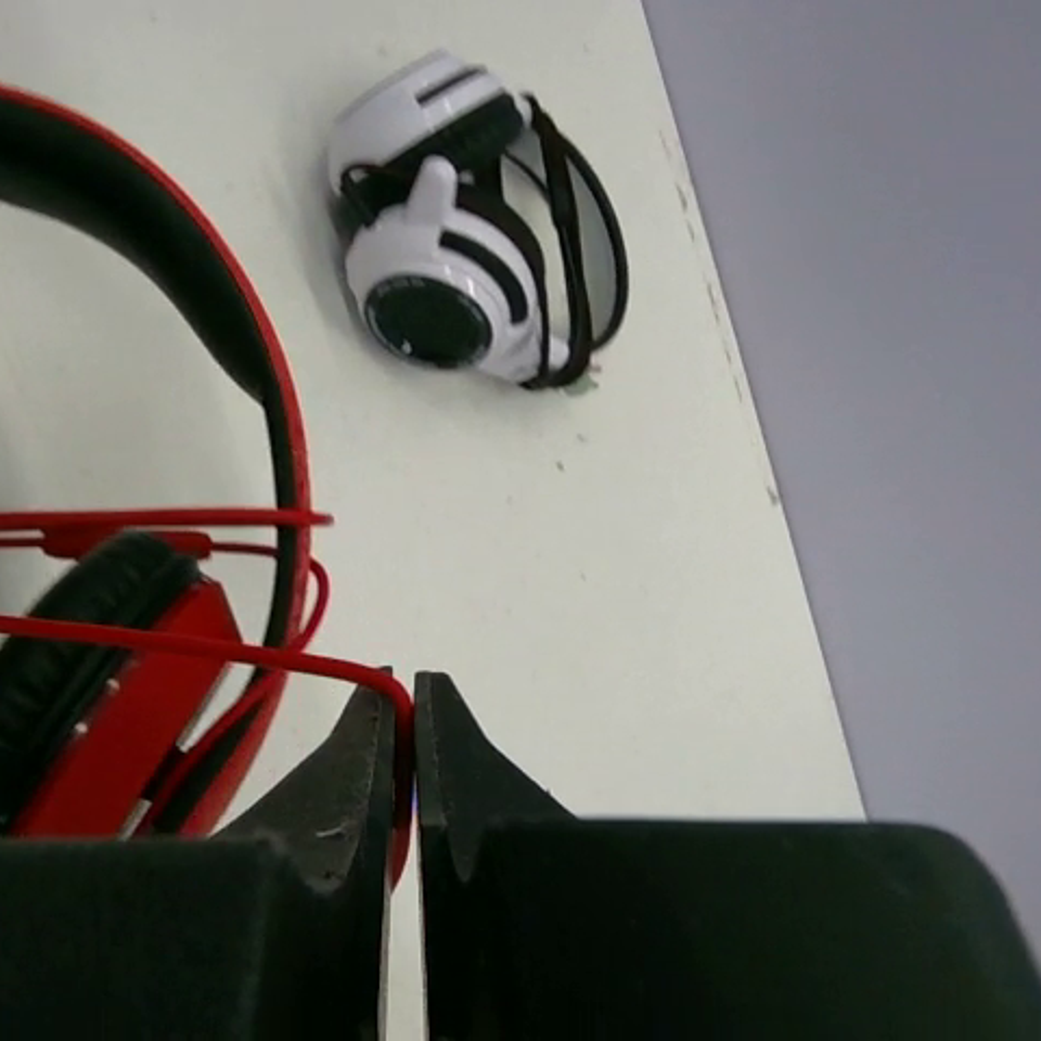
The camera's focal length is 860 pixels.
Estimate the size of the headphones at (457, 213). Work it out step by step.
Actual size ≈ 18.1 cm
Endpoints: (378, 87), (566, 384)
Size in pixels = √((566 - 378)² + (384 - 87)²) = 352 px
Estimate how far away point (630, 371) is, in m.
0.568
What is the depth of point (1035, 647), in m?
0.543
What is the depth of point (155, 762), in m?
0.194
